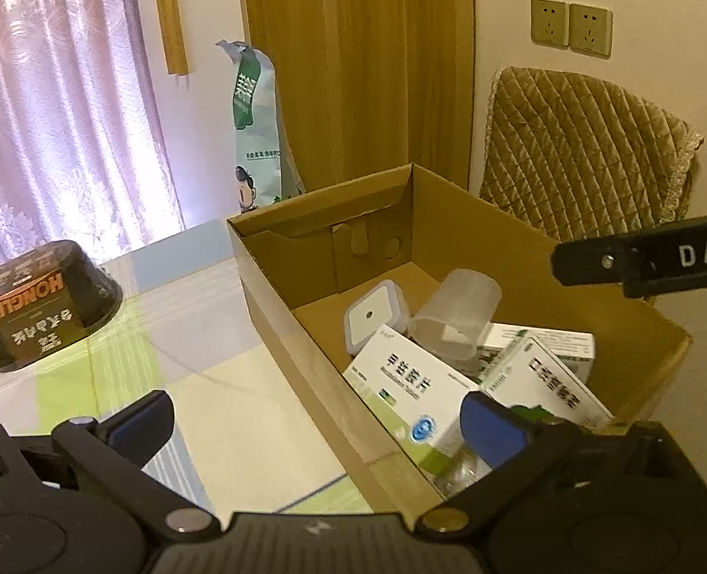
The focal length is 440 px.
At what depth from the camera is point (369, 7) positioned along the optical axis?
0.62 m

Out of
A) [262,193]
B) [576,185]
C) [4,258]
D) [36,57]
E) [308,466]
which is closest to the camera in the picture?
[308,466]

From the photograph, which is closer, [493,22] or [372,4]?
[372,4]

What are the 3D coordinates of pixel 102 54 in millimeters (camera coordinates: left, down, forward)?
(726, -693, 1007)

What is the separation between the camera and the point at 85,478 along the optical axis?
0.219 feet

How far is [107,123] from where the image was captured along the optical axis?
112.9 centimetres

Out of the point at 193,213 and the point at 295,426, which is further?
the point at 193,213

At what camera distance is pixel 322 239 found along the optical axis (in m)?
0.44

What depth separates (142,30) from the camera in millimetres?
1026

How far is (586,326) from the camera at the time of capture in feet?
1.05

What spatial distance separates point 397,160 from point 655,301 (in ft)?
1.88

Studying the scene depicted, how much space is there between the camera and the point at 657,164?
1.751ft

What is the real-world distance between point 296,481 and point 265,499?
2.8cm

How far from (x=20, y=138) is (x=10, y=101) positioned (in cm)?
12.4

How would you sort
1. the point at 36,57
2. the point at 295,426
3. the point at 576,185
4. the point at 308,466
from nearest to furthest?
the point at 308,466 < the point at 295,426 < the point at 576,185 < the point at 36,57

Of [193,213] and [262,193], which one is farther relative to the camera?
[193,213]

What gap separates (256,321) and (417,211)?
8.36 inches

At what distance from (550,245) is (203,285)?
1.281 ft

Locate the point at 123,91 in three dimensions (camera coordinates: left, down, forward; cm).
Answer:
(68.5, -59.8, 110.3)

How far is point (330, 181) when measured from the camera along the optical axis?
2.489 ft

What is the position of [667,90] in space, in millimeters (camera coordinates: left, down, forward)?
(-514, -313, 520)

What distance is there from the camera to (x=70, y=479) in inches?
2.92

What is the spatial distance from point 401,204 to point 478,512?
1.406 ft
